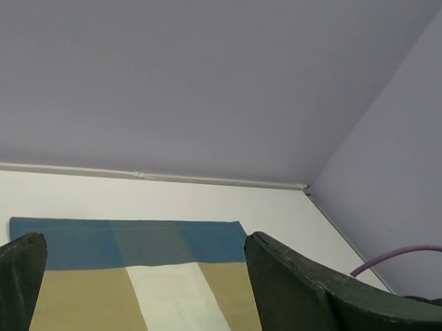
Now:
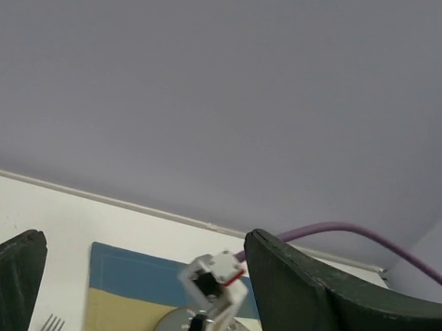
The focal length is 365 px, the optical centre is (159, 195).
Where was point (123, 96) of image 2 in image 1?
[9, 45]
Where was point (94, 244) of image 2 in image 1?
[12, 219]
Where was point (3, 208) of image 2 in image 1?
out of view
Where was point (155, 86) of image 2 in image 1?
[45, 28]
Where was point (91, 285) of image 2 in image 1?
hidden
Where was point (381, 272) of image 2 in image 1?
[305, 189]
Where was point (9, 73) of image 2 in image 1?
out of view
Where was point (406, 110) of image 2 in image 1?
[313, 25]
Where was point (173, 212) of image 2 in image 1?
[95, 167]
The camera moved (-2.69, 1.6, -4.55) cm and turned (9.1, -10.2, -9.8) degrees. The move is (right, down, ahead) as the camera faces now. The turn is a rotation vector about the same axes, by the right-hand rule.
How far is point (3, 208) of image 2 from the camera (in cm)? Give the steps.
In image 1: out of view, so can't triangulate
Depth ≈ 65.9 cm
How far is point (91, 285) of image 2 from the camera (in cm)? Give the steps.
In image 1: hidden, so can't triangulate
Depth ≈ 58.9 cm
